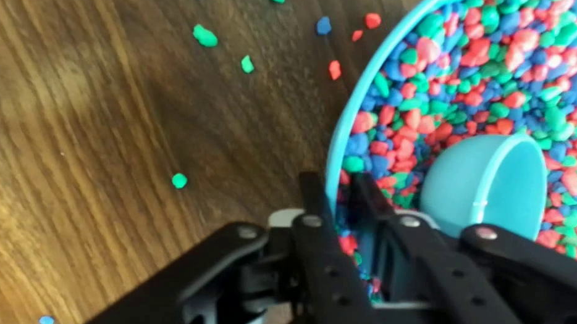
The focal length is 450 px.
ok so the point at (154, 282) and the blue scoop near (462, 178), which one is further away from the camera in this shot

The blue scoop near (462, 178), it's more distant.

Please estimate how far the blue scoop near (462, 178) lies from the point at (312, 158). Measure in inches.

Around 2.6 inches.

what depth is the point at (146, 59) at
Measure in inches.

It's roughly 7.4 inches from the lens.

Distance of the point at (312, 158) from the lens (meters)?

Approximately 0.220 meters.

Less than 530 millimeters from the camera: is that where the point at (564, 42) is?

yes

